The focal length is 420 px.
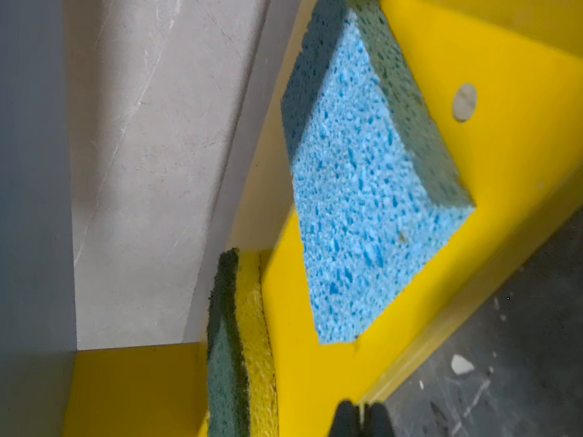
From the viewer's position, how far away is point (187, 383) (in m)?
0.501

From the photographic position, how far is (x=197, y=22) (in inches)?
15.88

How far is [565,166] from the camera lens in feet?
0.249

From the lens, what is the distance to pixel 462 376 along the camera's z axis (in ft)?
0.379

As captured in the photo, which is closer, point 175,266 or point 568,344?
point 568,344

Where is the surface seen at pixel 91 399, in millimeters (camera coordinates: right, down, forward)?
(-187, 162, 470)

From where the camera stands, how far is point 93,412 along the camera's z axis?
46.4cm

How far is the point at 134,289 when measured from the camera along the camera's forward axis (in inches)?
28.06

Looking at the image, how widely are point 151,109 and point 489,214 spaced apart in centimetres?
43.6

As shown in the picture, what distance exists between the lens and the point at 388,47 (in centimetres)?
13.1

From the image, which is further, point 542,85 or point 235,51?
point 235,51

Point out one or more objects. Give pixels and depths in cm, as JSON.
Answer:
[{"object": "dark-green sponge", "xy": [239, 364], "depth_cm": 24.0}]

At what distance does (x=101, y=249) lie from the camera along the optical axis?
2.074 feet

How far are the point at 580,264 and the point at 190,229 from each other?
578 millimetres

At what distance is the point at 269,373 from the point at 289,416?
28 mm

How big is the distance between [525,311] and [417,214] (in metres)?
0.034

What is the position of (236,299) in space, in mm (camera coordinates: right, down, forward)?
(-30, 44, 269)

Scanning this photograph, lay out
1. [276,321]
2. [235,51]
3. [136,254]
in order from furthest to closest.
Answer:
[136,254], [235,51], [276,321]
